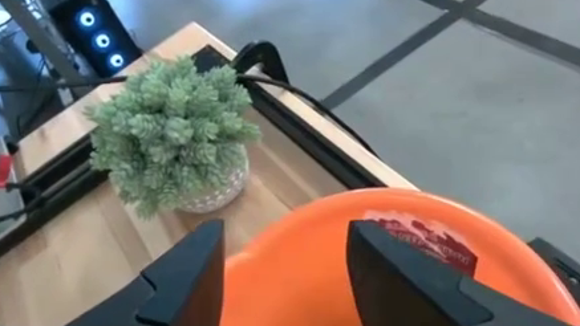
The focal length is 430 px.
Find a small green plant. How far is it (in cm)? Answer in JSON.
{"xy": [171, 133], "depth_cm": 33.6}
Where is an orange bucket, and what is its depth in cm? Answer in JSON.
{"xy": [290, 318], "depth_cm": 26.5}
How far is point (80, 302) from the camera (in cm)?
42.4
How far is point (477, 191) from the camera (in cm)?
126.0
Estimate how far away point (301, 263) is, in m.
0.258
